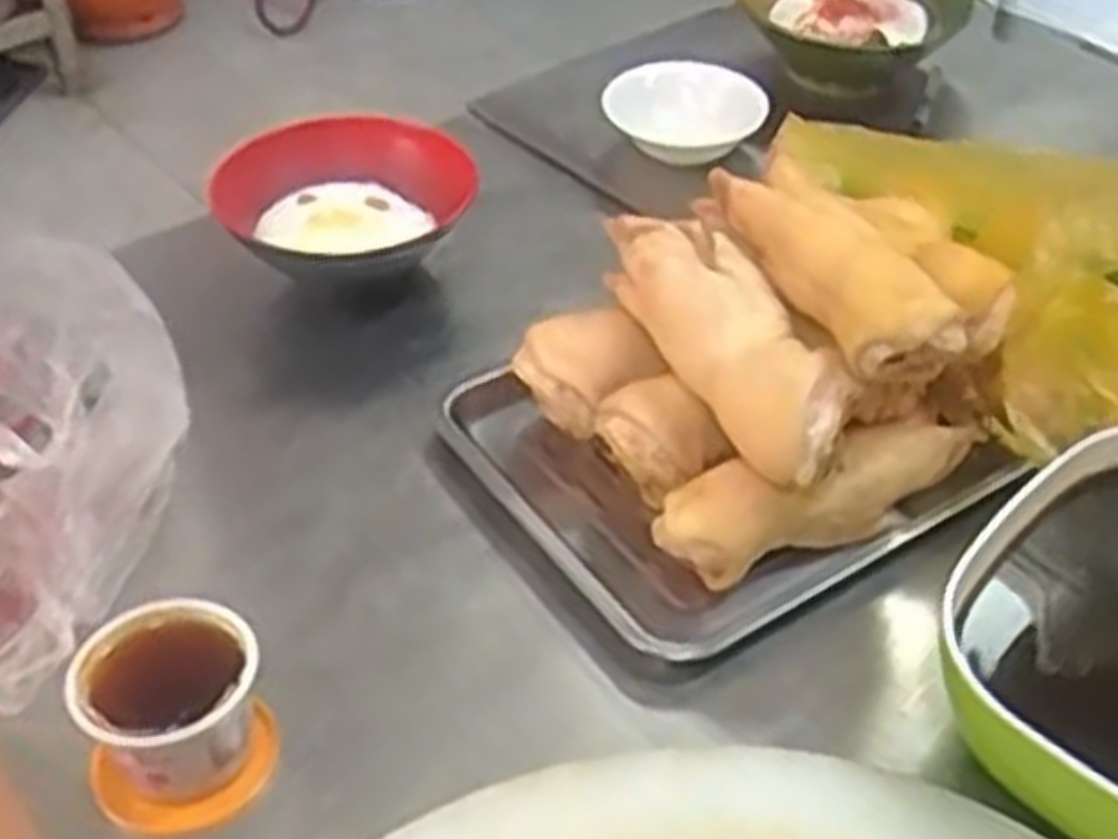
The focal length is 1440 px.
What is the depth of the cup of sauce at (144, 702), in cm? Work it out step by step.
Edges: (176, 597), (176, 803)
Real size ~ 9.5 cm
Size in the image = 803 - 597 = 206 px
Distance from the camera = focal length * real size / size in the image = 1440 * 9.5 / 206 = 66.4 cm
